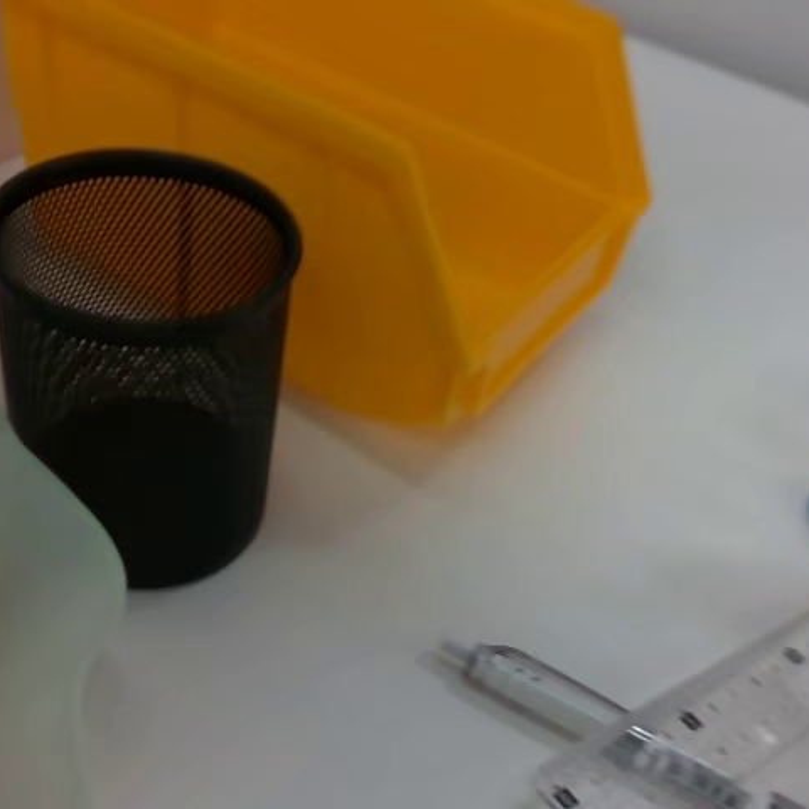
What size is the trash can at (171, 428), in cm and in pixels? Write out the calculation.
Actual size ≈ 12.8 cm
Opposite edges: (125, 150), (196, 579)
Size in pixels = √((196 − 125)² + (579 − 150)²) = 435 px
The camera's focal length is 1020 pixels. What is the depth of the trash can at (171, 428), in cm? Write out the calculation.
Distance = focal length × actual size ÷ size in pixels = 1020 × 12.8 ÷ 435 = 30.0 cm
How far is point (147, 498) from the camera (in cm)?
28.4
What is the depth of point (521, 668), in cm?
29.5
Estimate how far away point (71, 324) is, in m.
0.24
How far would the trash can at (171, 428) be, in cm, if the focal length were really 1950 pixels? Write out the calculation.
Distance = focal length × actual size ÷ size in pixels = 1950 × 12.8 ÷ 435 = 57.4 cm
